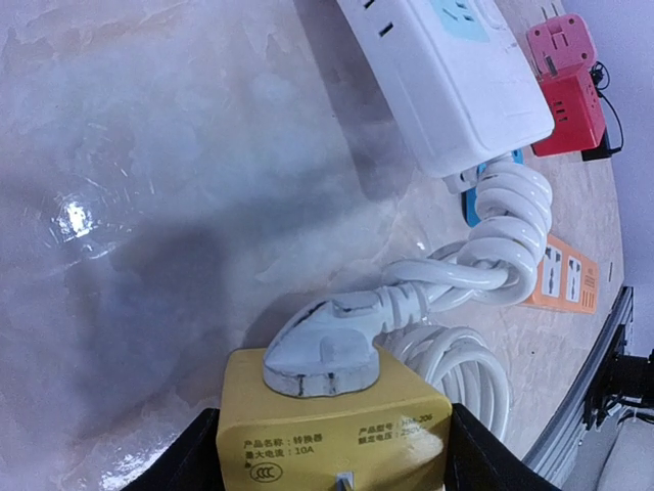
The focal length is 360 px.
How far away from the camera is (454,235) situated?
0.199 m

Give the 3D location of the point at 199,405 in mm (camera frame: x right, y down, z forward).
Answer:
(-48, 60, 122)

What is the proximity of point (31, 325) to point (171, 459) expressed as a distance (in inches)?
2.85

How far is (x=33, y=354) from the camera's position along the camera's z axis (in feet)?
0.295

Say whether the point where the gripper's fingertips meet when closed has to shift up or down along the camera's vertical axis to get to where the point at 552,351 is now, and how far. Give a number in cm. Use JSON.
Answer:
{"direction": "down", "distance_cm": 4.8}

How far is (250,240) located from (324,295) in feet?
0.130

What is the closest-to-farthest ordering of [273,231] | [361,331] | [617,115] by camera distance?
[361,331], [273,231], [617,115]

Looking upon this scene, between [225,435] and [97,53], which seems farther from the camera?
[97,53]

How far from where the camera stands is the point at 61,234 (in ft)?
0.320

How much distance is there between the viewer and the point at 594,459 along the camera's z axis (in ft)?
1.444

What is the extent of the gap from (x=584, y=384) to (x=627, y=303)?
0.277 m

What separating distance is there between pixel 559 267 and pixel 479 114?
0.571 ft

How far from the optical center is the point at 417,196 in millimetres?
183

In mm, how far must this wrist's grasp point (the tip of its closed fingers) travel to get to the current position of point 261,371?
26

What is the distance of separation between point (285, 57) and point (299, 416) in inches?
5.45

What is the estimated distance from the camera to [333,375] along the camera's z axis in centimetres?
8.6

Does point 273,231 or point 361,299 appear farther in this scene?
point 273,231

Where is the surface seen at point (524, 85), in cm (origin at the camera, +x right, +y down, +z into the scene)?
(8.4, -6.9, 12.8)

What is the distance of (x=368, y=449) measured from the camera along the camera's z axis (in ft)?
0.255

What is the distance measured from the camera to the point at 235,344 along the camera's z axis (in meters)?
0.131

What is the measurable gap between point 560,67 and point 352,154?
0.265 m

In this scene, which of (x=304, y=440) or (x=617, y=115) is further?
(x=617, y=115)

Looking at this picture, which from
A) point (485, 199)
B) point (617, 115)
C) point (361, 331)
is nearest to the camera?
point (361, 331)

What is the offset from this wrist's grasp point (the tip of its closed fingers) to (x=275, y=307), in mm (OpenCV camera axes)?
(-22, -27, 46)

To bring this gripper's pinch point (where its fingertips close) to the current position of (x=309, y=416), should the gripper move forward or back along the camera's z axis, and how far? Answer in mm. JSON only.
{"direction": "back", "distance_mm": 18}

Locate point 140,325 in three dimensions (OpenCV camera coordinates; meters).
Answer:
(-0.065, 0.028, 0.112)

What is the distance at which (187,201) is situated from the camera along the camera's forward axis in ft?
0.400
